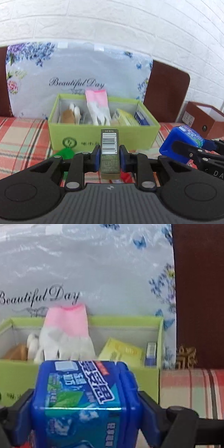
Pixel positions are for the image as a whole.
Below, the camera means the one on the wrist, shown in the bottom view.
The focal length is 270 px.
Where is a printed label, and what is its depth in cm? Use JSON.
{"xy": [84, 406], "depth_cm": 11.4}
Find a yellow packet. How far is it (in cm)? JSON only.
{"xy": [121, 353], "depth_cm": 39.1}
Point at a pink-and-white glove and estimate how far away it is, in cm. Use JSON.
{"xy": [67, 334], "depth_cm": 42.2}
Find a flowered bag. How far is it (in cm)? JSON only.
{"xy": [48, 276], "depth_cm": 44.7}
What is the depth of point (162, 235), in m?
0.38
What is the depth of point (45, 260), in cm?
43.8
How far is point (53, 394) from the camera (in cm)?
12.1
